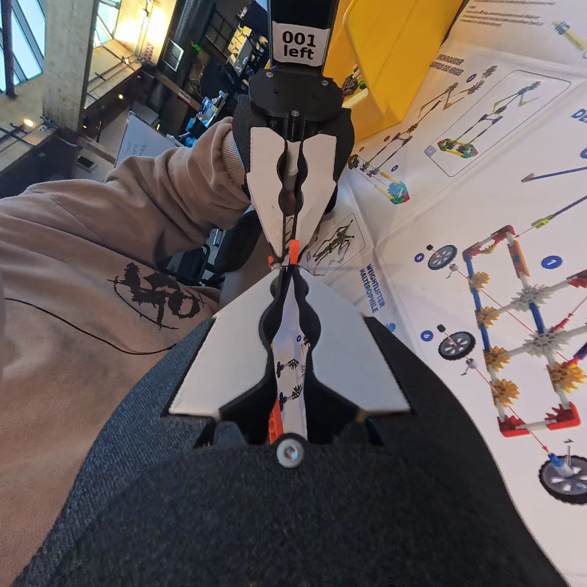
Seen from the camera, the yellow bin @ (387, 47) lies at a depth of 8.3 inches.
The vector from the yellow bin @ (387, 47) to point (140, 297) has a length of 15.8 inches.
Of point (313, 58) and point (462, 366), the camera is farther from point (313, 58).
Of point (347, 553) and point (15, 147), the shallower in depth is point (347, 553).
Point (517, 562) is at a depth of 1.5 inches.
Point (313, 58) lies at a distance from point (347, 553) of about 10.4 inches.
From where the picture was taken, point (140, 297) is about 14.1 inches away.
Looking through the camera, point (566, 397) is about 3.7 inches away.
